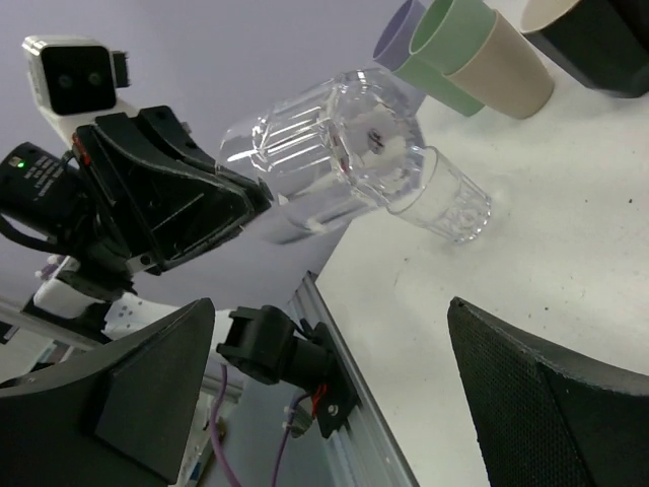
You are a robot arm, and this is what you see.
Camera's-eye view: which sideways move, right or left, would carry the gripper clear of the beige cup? left
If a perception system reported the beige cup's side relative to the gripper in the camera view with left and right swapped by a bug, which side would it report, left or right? left
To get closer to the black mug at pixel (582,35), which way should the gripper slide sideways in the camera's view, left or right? right
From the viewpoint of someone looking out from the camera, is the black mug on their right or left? right
